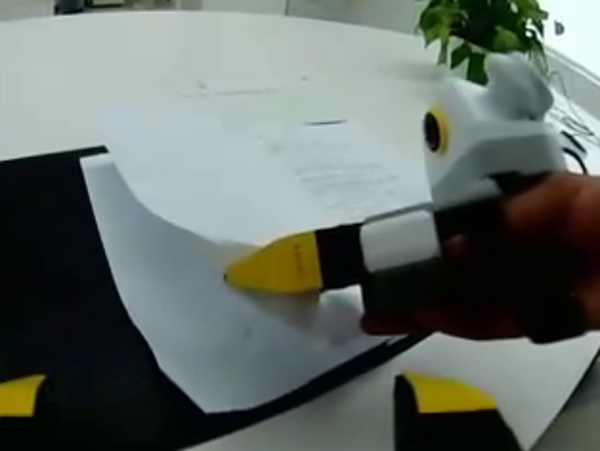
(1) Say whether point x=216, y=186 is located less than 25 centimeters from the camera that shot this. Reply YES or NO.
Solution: NO
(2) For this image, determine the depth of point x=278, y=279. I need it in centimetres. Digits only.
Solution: 18.4
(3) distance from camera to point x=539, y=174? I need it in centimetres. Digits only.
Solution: 17.7
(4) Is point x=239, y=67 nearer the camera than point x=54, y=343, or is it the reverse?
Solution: point x=54, y=343
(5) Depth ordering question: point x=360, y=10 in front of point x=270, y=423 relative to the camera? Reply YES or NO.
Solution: NO
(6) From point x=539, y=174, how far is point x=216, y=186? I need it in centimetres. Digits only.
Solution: 27.7
